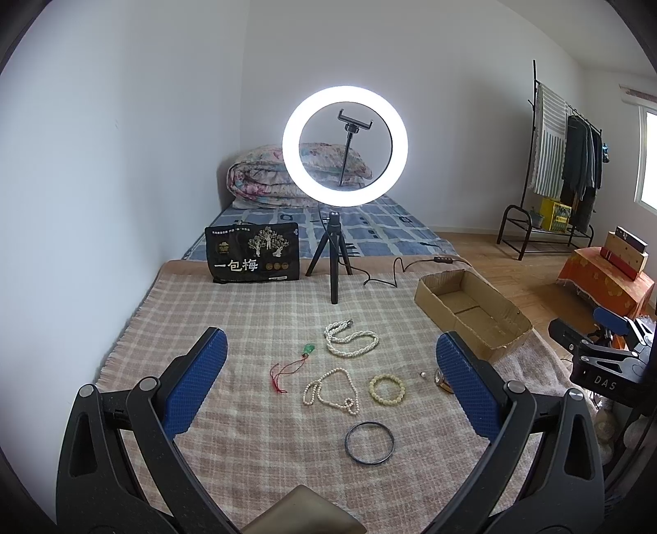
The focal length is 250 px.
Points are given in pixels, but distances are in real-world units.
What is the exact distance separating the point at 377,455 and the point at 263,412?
6.82 inches

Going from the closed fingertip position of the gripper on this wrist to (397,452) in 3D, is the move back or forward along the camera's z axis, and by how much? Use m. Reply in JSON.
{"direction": "forward", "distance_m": 0.129}

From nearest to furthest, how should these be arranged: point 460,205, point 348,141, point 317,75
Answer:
point 348,141 < point 317,75 < point 460,205

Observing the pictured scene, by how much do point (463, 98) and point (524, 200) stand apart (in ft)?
3.43

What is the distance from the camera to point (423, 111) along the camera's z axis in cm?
153.4

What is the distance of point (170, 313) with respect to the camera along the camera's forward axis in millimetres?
484

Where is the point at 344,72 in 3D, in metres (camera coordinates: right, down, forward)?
(0.106, -1.262, 1.375)

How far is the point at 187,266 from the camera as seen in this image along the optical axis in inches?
25.43

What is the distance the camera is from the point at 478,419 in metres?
0.06

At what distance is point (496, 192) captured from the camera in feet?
6.12

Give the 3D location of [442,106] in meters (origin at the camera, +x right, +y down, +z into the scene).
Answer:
(0.850, -1.144, 1.519)

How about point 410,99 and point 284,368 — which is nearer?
point 284,368

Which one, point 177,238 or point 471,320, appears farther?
point 177,238

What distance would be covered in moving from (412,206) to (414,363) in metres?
1.67

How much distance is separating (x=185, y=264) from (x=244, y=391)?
0.46m

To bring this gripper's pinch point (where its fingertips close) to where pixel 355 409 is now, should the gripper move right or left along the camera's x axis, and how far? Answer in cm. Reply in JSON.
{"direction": "right", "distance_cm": 4.0}

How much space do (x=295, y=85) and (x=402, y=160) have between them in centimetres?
135.7

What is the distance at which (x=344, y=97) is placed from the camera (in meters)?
0.41

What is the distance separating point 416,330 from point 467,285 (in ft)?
0.74

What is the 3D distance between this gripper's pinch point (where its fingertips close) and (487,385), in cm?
8.5

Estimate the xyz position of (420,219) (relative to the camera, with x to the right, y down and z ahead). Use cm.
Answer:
(73.4, -31.6, 193.6)

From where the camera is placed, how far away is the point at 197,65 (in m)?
0.66

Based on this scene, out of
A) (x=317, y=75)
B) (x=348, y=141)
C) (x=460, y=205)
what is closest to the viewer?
(x=348, y=141)

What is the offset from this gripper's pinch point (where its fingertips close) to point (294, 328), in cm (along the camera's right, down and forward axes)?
(-6.8, 10.3, 35.6)

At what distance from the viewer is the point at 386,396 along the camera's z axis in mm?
349

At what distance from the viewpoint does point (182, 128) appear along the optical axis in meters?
0.68
